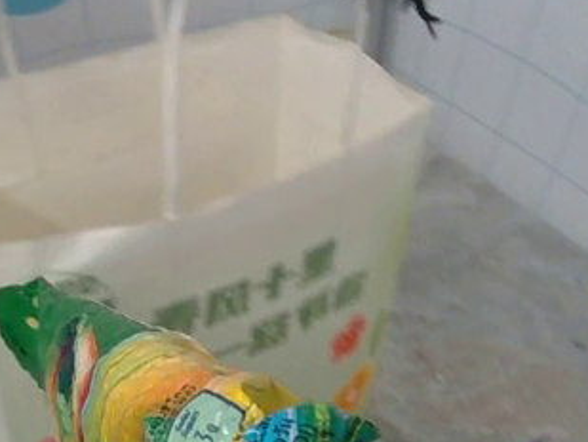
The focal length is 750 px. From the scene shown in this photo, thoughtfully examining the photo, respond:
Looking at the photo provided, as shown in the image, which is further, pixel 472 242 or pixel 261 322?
pixel 472 242

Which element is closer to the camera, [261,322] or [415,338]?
[261,322]

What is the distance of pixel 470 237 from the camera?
27.78 inches

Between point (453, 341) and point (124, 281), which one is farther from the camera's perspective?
point (453, 341)

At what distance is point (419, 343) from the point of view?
58.7cm

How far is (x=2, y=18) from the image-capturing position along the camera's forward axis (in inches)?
25.95

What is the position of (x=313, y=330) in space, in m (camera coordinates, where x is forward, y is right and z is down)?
(0.338, 0.008, 0.050)

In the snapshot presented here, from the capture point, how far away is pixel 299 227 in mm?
293

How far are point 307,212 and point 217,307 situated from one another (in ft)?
0.165

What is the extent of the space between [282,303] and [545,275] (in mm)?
414

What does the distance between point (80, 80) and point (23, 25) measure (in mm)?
374

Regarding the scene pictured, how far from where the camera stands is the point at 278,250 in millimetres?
291

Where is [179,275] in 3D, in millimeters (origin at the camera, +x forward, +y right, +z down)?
(267, -41, 20)

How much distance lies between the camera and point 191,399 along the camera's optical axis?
88mm

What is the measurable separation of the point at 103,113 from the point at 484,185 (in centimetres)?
49.5

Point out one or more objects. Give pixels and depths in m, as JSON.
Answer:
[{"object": "green packet", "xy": [147, 425], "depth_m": 0.092}]

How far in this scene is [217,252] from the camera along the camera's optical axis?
0.272 metres

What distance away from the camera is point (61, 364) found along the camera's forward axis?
0.438 feet
